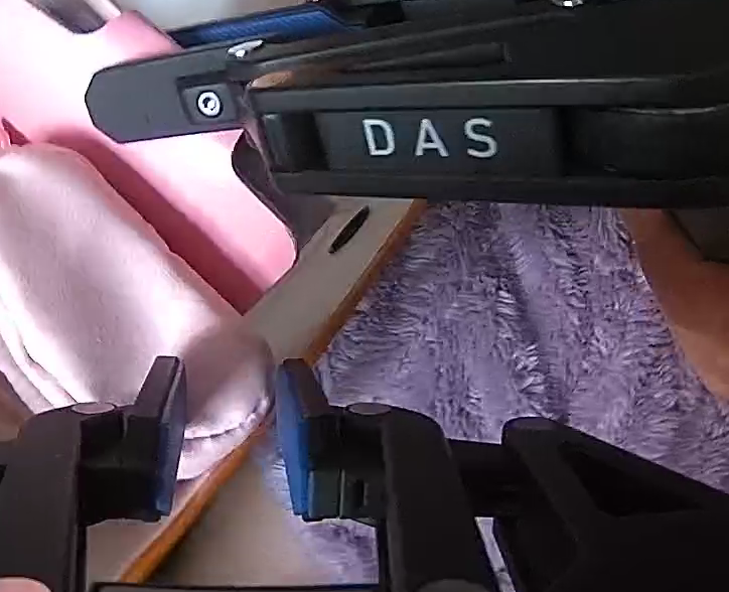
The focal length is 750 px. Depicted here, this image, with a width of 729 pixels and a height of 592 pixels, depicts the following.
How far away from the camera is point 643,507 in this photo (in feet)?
0.269

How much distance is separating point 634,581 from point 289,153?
8.4 centimetres

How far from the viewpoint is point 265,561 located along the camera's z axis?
25.9cm

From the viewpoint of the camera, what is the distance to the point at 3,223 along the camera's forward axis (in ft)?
0.477

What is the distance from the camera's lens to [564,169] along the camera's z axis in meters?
0.093

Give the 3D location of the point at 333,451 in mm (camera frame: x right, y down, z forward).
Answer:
(-4, 22, 105)

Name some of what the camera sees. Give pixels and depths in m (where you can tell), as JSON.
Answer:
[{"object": "folded pink towel", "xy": [83, 271]}, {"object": "case", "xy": [41, 72], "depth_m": 0.150}, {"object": "purple fluffy sleeve", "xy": [586, 333]}]

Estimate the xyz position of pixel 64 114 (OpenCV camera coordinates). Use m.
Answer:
(-0.067, -0.040, 0.154)

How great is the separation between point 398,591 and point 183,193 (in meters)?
0.112

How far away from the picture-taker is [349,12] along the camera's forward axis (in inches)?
5.63

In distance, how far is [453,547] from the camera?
0.237 ft

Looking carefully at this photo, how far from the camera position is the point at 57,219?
147 mm

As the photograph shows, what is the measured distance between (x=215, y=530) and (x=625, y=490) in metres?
0.199

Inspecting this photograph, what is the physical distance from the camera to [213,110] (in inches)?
5.26
